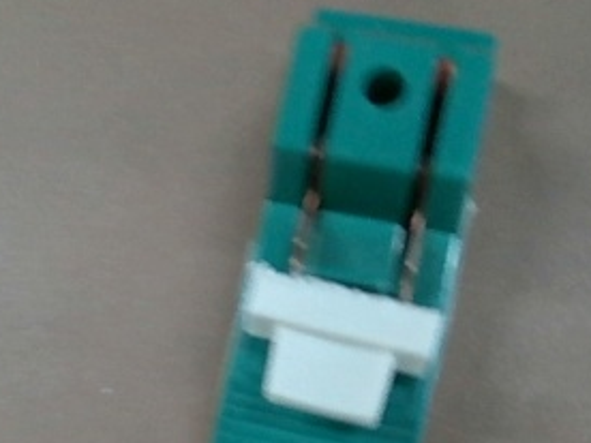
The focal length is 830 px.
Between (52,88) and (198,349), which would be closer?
(198,349)

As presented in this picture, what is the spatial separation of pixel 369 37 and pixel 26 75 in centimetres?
10.6

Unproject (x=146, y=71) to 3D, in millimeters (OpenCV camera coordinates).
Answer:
(-41, -40, 232)

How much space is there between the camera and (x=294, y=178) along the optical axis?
0.579 ft

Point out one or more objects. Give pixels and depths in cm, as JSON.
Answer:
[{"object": "load switch", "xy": [362, 287], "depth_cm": 17.6}]

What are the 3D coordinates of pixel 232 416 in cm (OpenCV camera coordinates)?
(-1.3, 4.1, 17.2)

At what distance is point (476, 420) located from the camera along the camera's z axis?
0.198m

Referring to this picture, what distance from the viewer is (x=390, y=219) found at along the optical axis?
177 mm

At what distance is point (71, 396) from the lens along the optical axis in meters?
0.205

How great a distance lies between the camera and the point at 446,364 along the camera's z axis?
0.664ft

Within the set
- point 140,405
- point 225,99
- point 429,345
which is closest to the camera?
point 429,345

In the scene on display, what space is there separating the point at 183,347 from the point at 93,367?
0.024 meters

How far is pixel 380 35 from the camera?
178 mm

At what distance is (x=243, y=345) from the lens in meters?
0.175

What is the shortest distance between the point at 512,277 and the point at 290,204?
0.063m

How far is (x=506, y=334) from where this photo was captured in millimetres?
204

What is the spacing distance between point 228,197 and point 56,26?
7.1 centimetres
